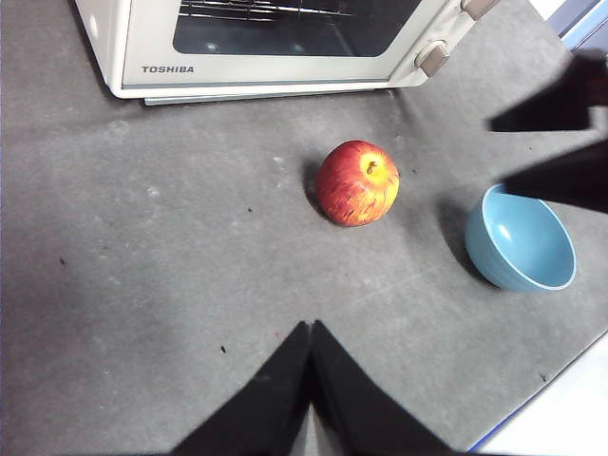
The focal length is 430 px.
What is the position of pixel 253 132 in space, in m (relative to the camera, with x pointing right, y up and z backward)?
(-0.058, 0.095, -0.428)

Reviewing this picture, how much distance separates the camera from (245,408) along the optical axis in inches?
3.09

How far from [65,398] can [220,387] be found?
0.10 metres

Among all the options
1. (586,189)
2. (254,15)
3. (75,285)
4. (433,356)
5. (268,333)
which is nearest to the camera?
(586,189)

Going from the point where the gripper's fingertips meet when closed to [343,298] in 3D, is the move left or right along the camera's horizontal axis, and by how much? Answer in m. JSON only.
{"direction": "right", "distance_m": 0.027}

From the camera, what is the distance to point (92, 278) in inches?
11.77

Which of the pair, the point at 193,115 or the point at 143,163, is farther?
the point at 193,115

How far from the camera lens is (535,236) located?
48.7 centimetres

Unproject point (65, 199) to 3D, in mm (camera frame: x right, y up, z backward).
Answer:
(-180, 22, -317)

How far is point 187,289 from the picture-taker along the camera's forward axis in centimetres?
32.4

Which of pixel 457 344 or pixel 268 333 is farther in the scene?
pixel 457 344

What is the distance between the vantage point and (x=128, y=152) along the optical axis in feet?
1.17

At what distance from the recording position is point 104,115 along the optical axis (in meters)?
0.36

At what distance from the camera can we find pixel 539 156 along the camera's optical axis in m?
0.64

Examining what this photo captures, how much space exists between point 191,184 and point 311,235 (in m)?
0.12

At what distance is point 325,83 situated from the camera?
17.99 inches

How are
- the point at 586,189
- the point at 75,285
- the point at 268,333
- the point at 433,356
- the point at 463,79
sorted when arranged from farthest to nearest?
1. the point at 463,79
2. the point at 433,356
3. the point at 268,333
4. the point at 75,285
5. the point at 586,189

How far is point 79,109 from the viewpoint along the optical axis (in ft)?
1.18

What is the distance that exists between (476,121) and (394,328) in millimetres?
369

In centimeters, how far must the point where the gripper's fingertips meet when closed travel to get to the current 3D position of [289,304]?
23.4

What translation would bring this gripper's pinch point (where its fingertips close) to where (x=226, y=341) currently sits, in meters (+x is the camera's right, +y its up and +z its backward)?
(-0.063, -0.053, -0.194)

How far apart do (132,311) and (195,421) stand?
86mm

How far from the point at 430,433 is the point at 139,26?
0.32m

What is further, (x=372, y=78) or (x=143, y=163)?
(x=372, y=78)

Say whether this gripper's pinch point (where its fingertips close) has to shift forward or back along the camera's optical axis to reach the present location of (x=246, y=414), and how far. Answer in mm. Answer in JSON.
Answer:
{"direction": "back", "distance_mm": 47}

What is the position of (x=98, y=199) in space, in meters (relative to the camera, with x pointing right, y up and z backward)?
(-0.161, 0.022, -0.328)

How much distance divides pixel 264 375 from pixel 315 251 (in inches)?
11.83
